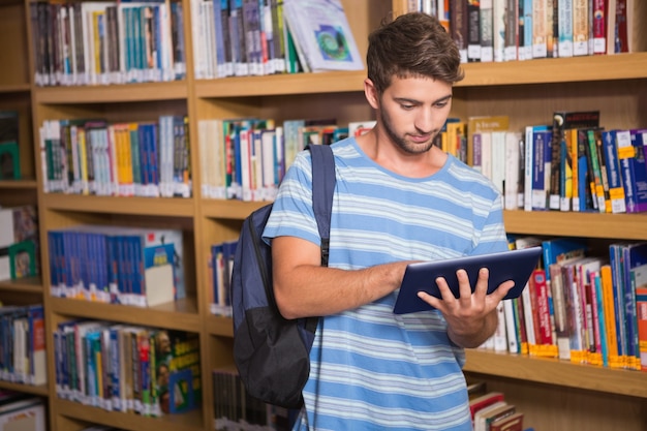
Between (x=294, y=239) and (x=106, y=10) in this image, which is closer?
(x=294, y=239)

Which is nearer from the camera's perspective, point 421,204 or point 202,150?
point 421,204

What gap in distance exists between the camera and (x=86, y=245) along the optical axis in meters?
3.49

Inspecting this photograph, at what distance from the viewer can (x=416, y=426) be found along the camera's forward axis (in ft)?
5.69

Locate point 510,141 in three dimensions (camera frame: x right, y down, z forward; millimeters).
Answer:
(539, -215, 2455)

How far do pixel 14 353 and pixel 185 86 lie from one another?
156cm

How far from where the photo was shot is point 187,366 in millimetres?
3355

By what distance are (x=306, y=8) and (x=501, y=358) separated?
128 cm

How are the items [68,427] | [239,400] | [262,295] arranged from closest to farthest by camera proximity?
[262,295] < [239,400] < [68,427]

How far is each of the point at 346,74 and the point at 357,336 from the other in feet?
3.83

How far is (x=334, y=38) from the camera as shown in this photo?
285cm

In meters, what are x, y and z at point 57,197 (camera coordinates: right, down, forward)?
(-1.12, -0.07, 3.56)

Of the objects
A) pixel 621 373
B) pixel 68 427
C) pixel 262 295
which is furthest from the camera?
pixel 68 427

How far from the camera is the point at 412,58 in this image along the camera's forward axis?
1.65m

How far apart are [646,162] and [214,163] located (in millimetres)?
1502

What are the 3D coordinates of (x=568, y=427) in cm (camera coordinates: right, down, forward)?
(79, 68, 272)

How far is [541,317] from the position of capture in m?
2.42

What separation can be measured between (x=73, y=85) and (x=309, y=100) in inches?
39.3

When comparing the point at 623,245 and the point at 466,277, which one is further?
the point at 623,245

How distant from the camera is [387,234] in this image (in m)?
1.72

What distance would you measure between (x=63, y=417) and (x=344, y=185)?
2.42 m

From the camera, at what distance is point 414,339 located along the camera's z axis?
1.76m

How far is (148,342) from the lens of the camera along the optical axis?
3.31m
